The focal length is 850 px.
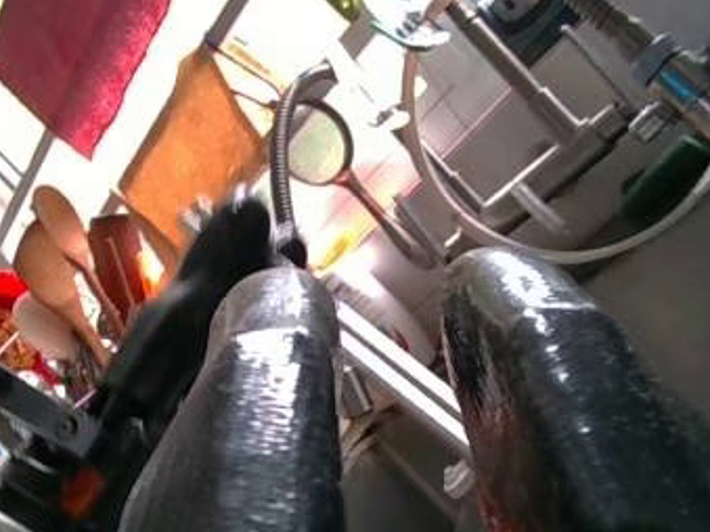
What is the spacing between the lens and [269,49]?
2.442ft

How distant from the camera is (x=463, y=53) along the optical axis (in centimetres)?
62.6

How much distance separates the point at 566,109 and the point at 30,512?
478 millimetres

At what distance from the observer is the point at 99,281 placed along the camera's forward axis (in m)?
0.860

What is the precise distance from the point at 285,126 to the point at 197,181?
232mm

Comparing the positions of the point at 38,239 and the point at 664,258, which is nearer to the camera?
the point at 664,258

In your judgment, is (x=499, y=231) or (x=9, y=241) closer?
(x=499, y=231)

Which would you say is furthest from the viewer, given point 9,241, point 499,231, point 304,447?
point 9,241

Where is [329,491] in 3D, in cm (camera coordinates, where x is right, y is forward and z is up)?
(-0.2, 6.1, -1.7)

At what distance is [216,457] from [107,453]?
0.496 feet

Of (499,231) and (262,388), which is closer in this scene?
(262,388)

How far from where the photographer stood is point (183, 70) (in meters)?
0.762

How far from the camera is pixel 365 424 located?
71.9 centimetres

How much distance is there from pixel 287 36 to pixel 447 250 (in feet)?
0.751

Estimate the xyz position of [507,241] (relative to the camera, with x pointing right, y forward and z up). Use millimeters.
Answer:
(111, 611, 17)

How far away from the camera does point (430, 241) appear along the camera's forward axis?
2.264ft

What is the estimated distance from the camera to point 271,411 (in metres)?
0.064

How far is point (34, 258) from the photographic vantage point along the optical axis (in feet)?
2.727

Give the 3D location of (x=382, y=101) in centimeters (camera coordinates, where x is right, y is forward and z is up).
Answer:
(2.0, 64.3, 12.6)

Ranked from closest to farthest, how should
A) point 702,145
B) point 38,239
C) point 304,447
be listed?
point 304,447
point 702,145
point 38,239

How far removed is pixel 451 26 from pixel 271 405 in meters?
0.585

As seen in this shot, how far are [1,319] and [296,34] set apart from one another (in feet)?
1.474

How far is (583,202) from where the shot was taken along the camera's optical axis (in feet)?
2.005
